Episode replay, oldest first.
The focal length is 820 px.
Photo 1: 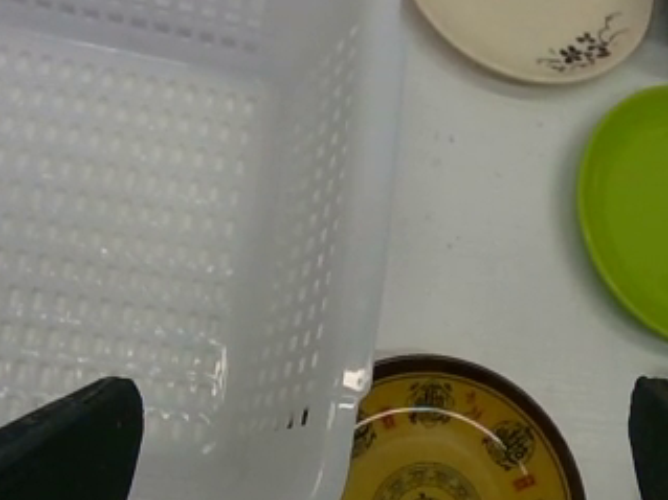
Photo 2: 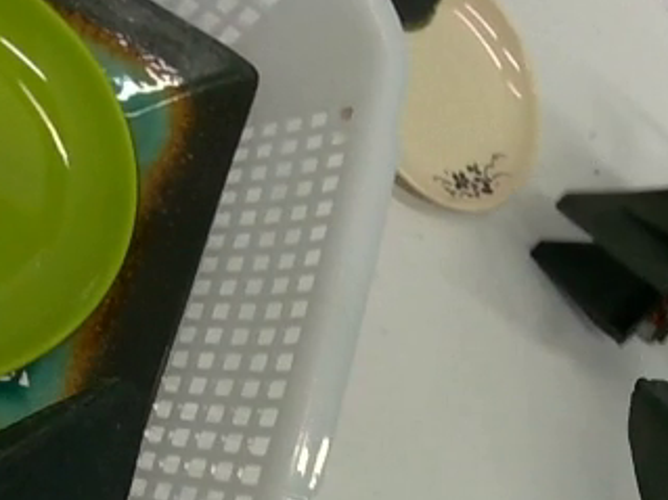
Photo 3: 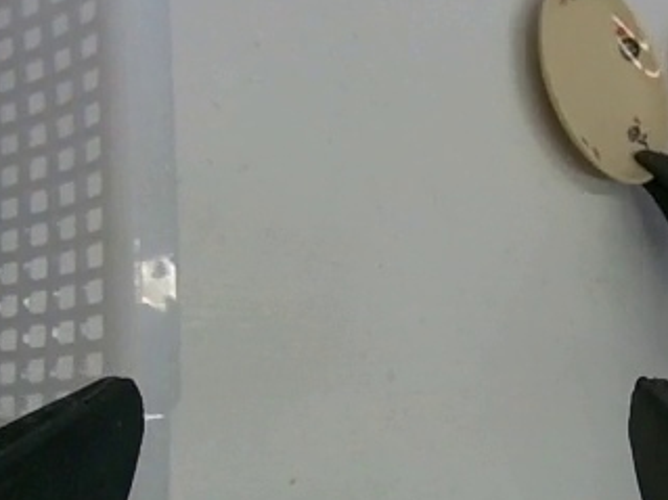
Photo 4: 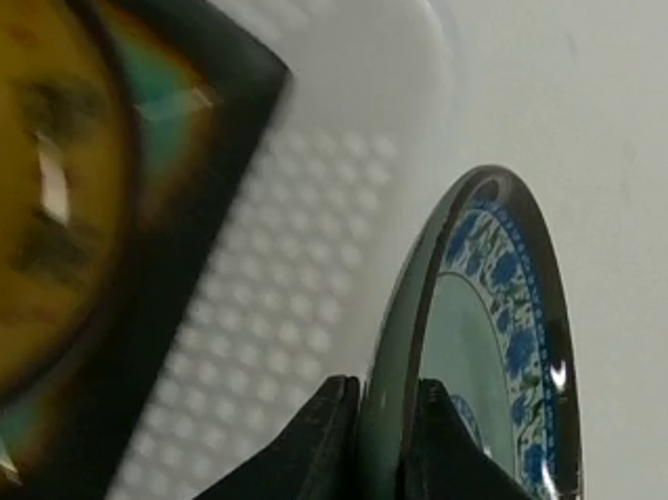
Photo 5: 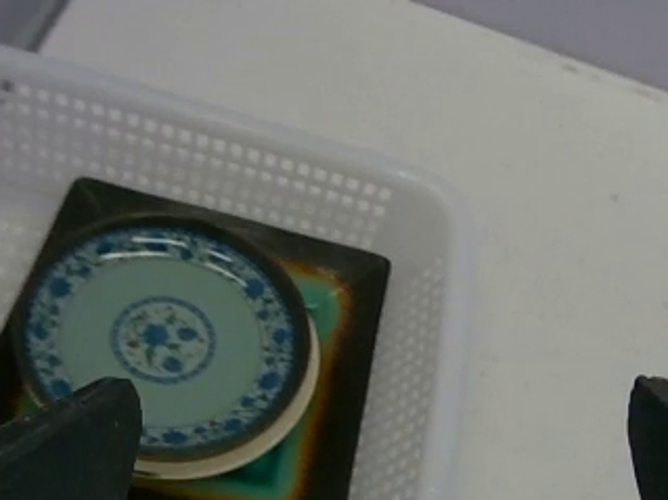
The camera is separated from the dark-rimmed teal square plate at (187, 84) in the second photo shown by 339 millimeters.
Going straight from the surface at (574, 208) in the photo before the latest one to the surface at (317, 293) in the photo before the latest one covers 256 millimeters.
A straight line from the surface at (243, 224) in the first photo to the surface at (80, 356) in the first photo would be 92 millimeters long.
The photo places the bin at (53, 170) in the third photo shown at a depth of 245 millimeters.
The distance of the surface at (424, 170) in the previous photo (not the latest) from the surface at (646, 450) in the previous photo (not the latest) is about 356 millimeters.
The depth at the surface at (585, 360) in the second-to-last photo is 504 millimeters.
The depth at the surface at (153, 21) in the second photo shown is 331 millimeters.
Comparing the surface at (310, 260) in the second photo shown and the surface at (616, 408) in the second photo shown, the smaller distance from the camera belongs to the surface at (310, 260) in the second photo shown.
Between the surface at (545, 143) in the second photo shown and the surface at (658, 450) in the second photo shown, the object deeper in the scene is the surface at (545, 143) in the second photo shown.
